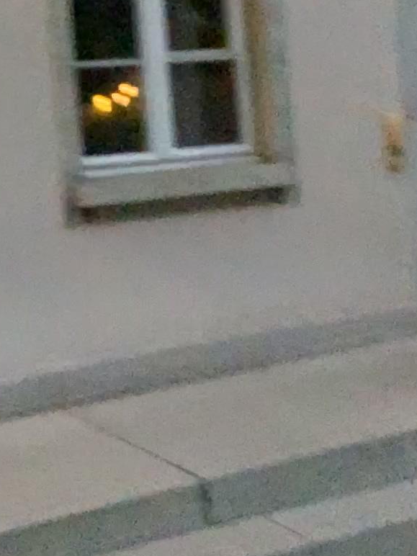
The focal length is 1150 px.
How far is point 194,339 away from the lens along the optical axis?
4.81 m

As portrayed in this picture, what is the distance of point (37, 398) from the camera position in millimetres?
4450

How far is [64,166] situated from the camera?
4498mm

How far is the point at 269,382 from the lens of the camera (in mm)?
4549

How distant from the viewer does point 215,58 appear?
16.0 ft

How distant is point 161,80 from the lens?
484 cm

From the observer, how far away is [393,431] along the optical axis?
389 cm

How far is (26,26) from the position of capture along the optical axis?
4.38 meters
